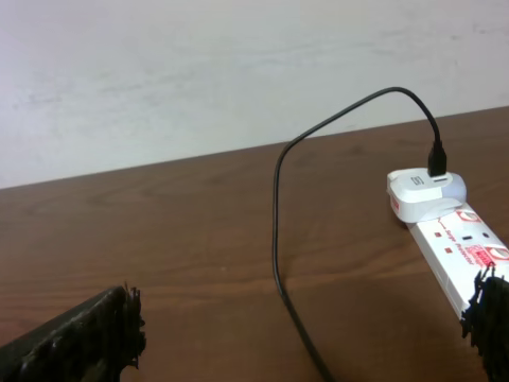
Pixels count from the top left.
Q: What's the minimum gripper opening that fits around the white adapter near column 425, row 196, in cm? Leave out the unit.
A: 7.7
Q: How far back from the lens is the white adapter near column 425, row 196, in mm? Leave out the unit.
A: 341
